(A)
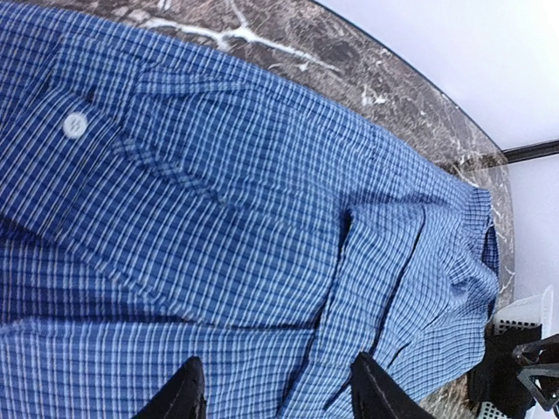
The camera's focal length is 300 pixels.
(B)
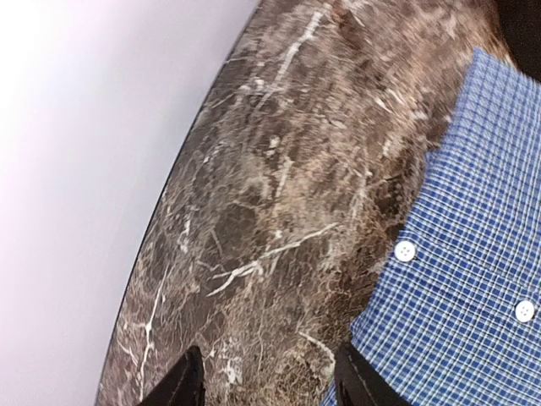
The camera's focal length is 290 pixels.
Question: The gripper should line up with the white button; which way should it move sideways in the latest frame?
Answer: right

